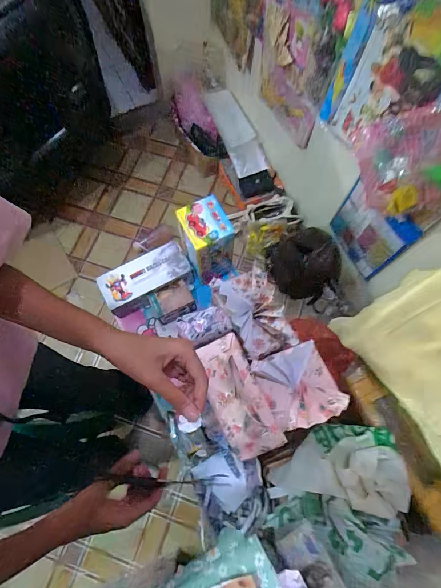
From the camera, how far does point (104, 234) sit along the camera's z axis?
1.436 metres

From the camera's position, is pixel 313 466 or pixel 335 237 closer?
pixel 313 466

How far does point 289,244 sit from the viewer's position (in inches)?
51.54

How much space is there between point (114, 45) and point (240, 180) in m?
0.784

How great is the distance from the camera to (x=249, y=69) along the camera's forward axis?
117.8 centimetres

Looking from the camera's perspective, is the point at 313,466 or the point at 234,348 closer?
the point at 234,348

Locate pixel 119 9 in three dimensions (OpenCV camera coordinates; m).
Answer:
(-0.387, -1.081, 1.240)

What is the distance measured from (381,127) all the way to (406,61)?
115 mm

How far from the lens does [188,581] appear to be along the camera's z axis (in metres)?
0.311

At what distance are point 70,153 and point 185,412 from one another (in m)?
1.451

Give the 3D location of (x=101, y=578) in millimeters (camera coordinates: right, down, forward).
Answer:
(-399, 948, 1038)

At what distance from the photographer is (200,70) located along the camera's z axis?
1457mm

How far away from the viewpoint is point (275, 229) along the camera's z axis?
130.1 centimetres

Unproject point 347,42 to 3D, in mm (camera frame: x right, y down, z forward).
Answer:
(282, -561, 733)

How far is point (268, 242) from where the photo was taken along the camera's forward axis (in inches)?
52.66

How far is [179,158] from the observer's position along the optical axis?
1.501 meters

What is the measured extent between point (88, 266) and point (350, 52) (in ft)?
3.885

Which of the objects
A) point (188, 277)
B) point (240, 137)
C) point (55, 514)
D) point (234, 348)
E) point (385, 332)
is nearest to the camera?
point (55, 514)

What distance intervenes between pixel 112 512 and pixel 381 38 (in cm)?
94.4

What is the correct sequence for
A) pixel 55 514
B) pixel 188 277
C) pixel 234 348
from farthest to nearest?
pixel 188 277
pixel 234 348
pixel 55 514

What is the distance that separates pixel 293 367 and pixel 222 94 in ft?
4.182

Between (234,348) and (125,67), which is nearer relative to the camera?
(234,348)

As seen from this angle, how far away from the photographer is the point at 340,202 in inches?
43.64
